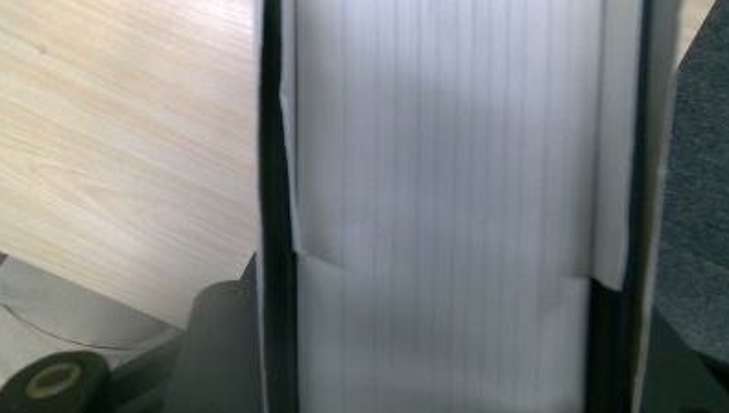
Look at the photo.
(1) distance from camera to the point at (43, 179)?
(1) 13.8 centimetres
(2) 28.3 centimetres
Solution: 2
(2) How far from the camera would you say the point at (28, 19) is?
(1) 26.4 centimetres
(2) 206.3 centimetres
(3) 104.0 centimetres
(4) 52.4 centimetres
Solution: 1
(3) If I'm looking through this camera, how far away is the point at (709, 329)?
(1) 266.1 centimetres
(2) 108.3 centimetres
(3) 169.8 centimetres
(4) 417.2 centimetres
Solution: 2
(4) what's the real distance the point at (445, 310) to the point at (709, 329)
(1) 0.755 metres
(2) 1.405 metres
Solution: 2
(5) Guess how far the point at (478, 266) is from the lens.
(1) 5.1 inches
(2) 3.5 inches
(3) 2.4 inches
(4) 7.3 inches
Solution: 3
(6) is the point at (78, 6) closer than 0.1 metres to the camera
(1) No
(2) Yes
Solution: 1
